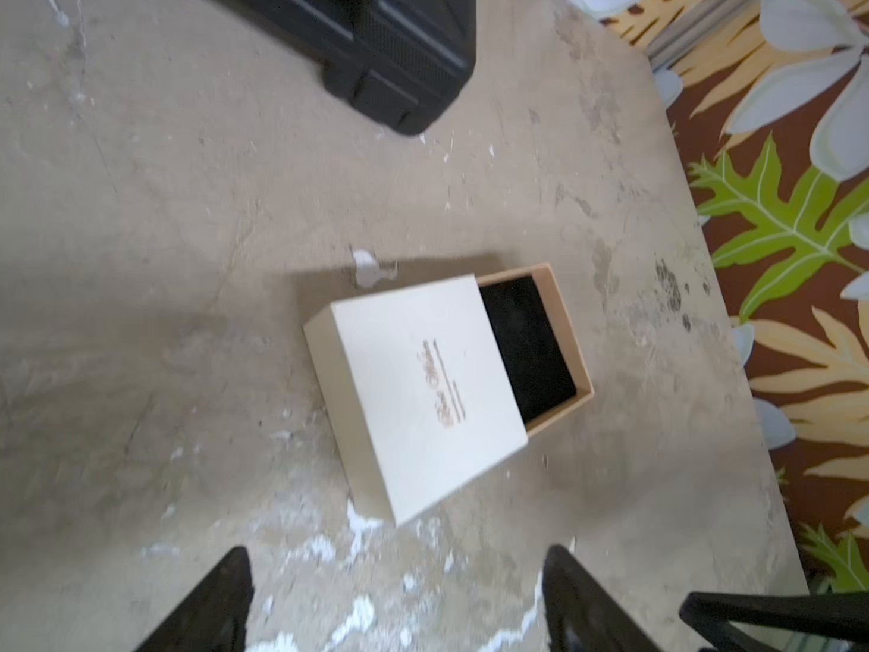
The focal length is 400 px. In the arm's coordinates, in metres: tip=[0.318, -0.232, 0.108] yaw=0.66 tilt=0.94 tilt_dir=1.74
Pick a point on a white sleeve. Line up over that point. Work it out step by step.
White sleeve: at (424, 397)
Going straight down, the gripper lands at: (282, 535)
Offset right in the picture ~ 0.049 m
Offset up in the picture ~ 0.055 m
Picture right, in the arm's axes = (cos(yaw), sin(yaw)) = (cos(0.66), sin(0.66)) = (0.790, 0.613)
Picture up, in the arm's axes = (-sin(yaw), cos(yaw)) = (-0.613, 0.790)
Move = offset right * picture right + offset up * picture up = 0.049 * (0.790, 0.613) + 0.055 * (-0.613, 0.790) = (0.005, 0.073) m
New position = tip + move = (0.318, -0.232) + (0.005, 0.073) = (0.323, -0.159) m
Length of the move = sqrt(0.005**2 + 0.073**2) = 0.073 m
Lined up before the move (within 0.02 m)? 0.073 >= 0.02, so no
